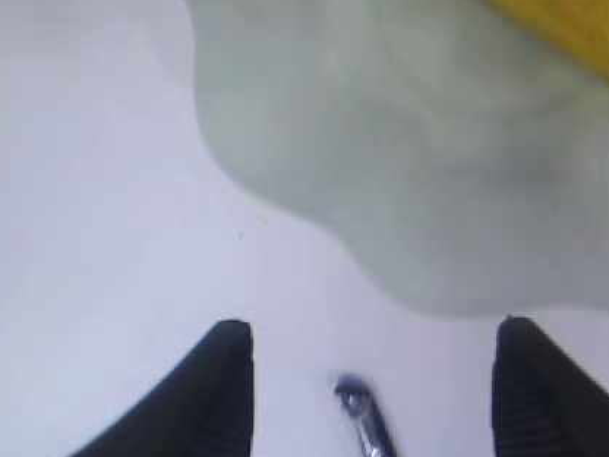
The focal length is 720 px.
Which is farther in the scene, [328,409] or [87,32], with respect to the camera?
[328,409]

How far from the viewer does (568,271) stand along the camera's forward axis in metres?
0.27

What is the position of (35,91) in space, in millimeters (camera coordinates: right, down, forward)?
(-91, -47, 253)

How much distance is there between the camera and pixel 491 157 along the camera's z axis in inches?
10.14

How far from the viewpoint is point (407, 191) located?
0.26 m

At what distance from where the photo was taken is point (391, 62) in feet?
0.82

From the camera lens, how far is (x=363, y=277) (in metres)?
0.27

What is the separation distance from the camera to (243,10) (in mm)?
248

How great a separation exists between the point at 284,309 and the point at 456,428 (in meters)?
0.08

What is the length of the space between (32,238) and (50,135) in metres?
0.04

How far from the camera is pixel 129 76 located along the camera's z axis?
0.25 meters

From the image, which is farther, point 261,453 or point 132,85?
point 261,453

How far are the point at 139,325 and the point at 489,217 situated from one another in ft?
0.44

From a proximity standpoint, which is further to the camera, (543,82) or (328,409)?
(328,409)

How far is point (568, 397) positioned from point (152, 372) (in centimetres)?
20.3

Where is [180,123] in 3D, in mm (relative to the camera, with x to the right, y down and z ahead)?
(-43, -37, 255)

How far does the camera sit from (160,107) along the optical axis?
25.4 cm

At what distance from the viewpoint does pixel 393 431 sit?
0.28 metres

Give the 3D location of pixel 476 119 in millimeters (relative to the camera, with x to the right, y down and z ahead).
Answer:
(62, -39, 255)

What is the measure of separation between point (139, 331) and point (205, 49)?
0.10m

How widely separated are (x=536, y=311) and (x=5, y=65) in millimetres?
208
